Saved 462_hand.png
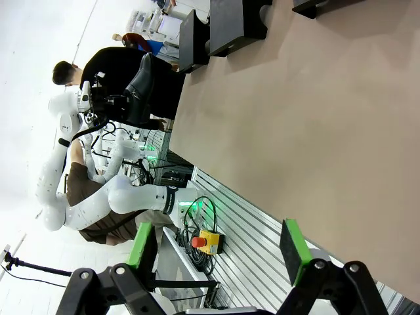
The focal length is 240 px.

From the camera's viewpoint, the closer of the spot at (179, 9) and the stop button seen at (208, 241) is the stop button seen at (208, 241).
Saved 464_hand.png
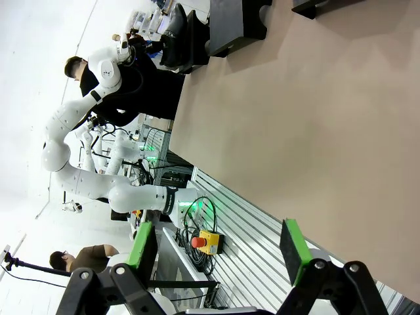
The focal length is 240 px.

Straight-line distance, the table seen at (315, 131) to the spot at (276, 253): 348 mm.
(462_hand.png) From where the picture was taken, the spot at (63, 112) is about 746 mm away.
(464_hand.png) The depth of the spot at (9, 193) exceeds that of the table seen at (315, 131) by 3861 mm.
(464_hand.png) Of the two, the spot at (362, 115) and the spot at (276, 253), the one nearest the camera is the spot at (362, 115).
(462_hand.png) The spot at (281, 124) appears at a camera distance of 437 mm.
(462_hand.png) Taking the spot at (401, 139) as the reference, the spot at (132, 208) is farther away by 707 mm.
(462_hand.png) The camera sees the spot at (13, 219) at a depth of 3517 mm.
